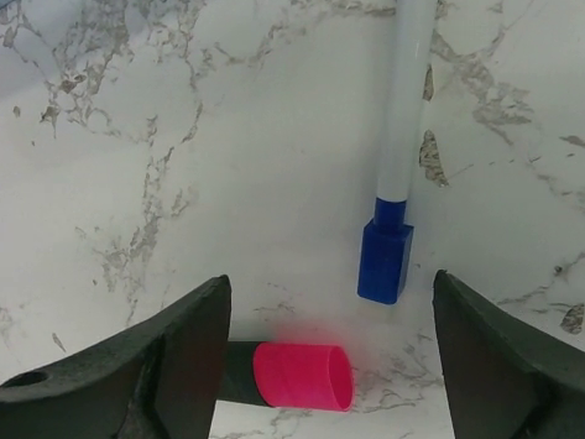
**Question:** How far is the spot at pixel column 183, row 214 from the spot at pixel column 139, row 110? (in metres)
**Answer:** 0.040

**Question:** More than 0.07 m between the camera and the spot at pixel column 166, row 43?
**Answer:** Yes.

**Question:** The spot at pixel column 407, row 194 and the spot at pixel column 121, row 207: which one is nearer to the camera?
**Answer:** spot at pixel column 407, row 194

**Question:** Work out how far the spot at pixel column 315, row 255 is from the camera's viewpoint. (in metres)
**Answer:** 0.167

